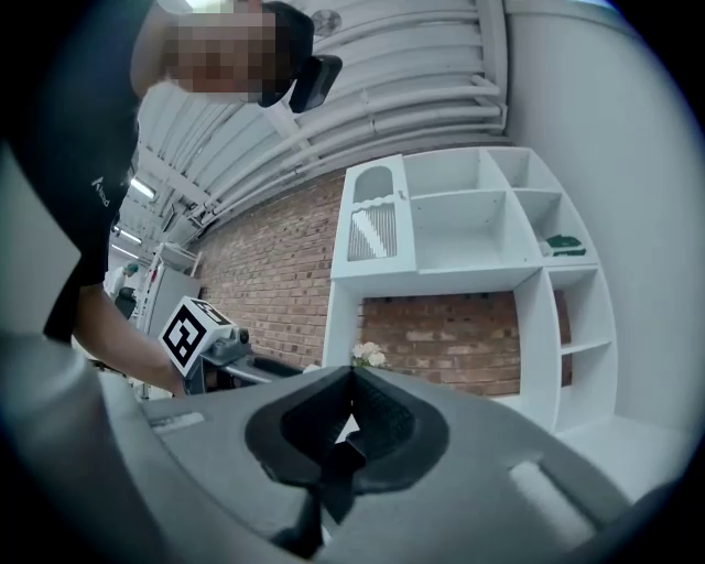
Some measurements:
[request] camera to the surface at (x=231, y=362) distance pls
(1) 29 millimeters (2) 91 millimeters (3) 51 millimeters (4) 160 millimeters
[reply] (4) 160 millimeters
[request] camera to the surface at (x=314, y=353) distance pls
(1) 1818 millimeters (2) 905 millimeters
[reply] (2) 905 millimeters
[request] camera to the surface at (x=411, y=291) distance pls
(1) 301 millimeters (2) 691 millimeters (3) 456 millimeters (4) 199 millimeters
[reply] (2) 691 millimeters
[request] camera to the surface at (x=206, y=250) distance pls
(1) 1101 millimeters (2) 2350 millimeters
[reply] (2) 2350 millimeters
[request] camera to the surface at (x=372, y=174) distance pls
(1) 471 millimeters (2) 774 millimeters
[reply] (2) 774 millimeters
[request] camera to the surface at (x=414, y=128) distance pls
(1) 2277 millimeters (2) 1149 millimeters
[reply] (2) 1149 millimeters
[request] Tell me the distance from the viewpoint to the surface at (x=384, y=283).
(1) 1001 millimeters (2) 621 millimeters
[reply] (2) 621 millimeters
